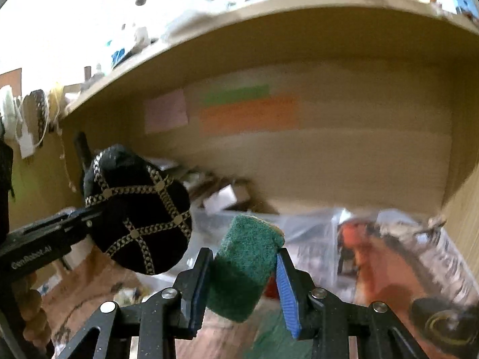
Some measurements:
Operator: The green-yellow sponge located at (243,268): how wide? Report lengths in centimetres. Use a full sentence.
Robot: The green-yellow sponge located at (243,268) has a width of 3.2 centimetres.
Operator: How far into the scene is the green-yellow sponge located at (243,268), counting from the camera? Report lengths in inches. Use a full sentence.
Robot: In this image, the depth of the green-yellow sponge located at (243,268) is roughly 4.3 inches.
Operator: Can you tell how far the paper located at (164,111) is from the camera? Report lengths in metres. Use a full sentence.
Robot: In camera coordinates, the paper located at (164,111) has a depth of 0.430 metres.
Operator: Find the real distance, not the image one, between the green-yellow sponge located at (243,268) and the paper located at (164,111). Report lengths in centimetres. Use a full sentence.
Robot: The distance of the green-yellow sponge located at (243,268) from the paper located at (164,111) is about 45.0 centimetres.
